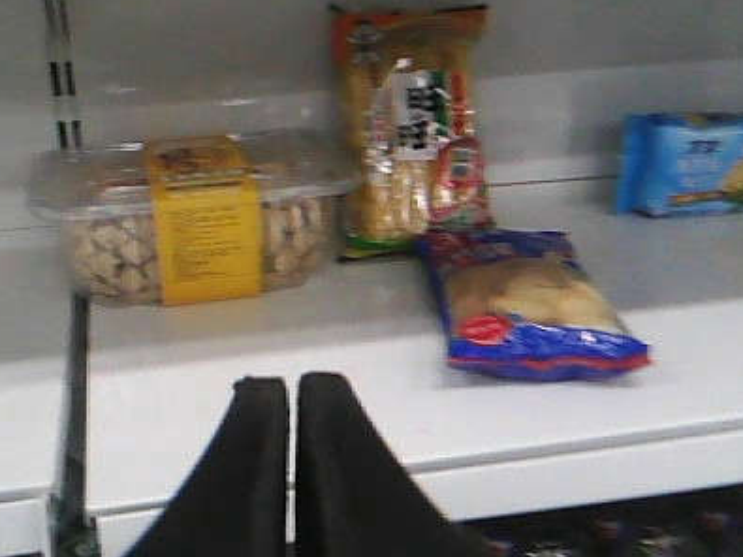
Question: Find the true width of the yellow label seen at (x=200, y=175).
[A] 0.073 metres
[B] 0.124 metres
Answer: A

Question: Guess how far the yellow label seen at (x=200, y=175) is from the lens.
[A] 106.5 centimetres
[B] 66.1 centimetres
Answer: B

